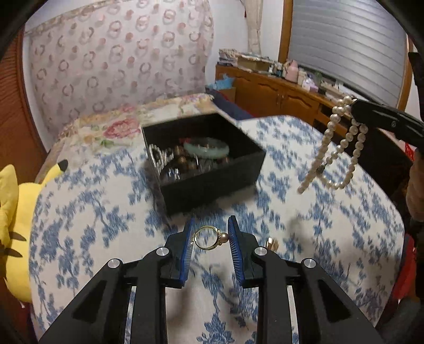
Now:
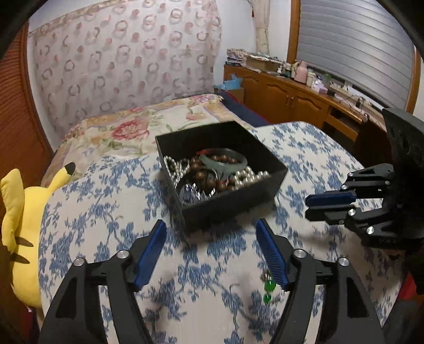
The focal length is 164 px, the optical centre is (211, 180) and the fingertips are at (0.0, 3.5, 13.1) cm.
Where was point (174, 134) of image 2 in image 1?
[159, 125]
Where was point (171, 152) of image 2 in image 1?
[156, 141]
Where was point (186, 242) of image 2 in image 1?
[167, 223]
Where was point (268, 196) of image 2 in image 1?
[249, 181]
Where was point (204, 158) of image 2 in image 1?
[186, 145]
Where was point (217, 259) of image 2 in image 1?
[196, 239]
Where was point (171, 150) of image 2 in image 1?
[156, 140]
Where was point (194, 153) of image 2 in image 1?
[178, 142]
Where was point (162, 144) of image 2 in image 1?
[148, 135]
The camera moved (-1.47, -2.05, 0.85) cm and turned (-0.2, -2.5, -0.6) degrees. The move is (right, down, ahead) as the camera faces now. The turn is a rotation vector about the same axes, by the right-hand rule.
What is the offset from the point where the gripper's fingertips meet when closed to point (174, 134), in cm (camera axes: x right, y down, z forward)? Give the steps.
Match in image 1: (159, 125)
Lens distortion: too large to triangulate
Depth by eye: about 22.0 cm
Right of the camera: about -5.2 cm
Down from the camera: about -6.4 cm
Offset = (right, down, depth) - fingertips = (-5.2, -6.4, 22.0) - (0.0, 3.5, 13.1) = (-5.2, -9.9, 8.9) cm
Between the fingers? no
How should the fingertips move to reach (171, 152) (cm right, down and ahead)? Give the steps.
Match in image 1: (156, 141)
Lens distortion: too large to triangulate
Depth by eye: about 23.3 cm
Right of the camera: about -6.0 cm
Down from the camera: about -4.1 cm
Offset = (right, down, depth) - fingertips = (-6.0, -4.1, 23.3) - (0.0, 3.5, 13.1) = (-6.0, -7.6, 10.2) cm
Between the fingers? no
